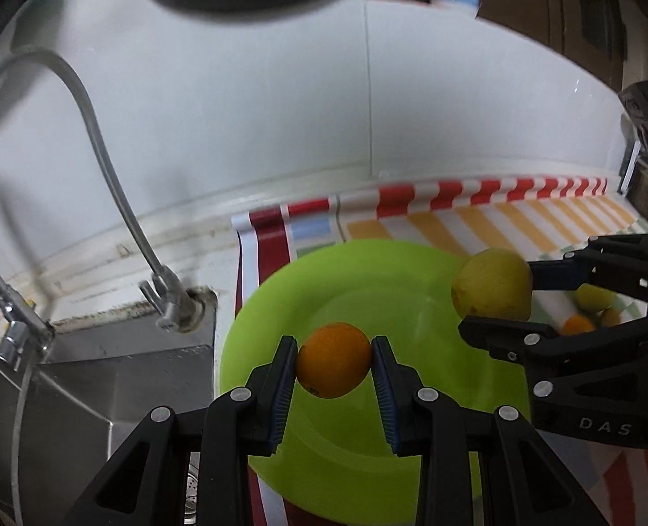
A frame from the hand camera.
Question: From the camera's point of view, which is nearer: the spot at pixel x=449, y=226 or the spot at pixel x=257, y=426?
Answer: The spot at pixel x=257, y=426 is nearer the lens.

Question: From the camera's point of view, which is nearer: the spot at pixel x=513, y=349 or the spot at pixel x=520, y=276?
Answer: The spot at pixel x=513, y=349 is nearer the lens.

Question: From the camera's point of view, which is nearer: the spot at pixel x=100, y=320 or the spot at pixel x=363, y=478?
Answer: The spot at pixel x=363, y=478 is nearer the lens.

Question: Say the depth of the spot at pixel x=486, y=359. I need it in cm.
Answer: 15.9 cm.

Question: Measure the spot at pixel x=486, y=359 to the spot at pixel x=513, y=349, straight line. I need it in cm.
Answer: I get 8.3 cm.

